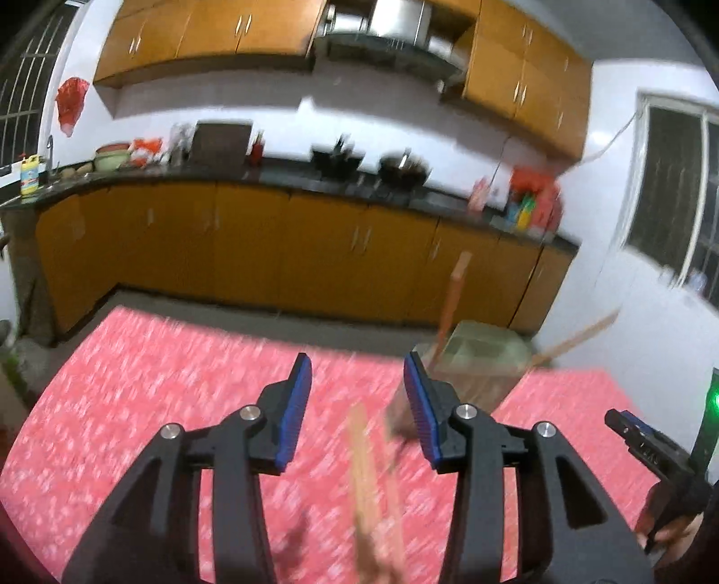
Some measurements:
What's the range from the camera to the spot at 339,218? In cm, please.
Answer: About 130.6 cm.
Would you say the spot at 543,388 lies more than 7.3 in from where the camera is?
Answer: Yes.
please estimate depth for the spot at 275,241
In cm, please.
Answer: About 132.4 cm.
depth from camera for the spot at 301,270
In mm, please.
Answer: About 1418 mm.
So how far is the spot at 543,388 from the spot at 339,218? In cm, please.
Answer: About 112.6 cm.
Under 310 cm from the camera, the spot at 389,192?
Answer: Yes.
